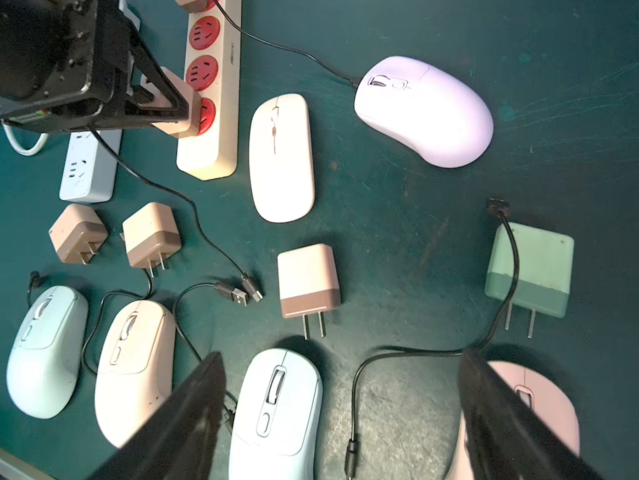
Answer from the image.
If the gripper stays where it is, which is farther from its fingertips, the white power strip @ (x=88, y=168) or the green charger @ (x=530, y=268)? the white power strip
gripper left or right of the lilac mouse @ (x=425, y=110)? left
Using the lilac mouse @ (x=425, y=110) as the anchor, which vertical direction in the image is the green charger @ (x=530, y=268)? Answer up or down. down
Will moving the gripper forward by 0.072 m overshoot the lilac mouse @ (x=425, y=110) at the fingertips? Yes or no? no
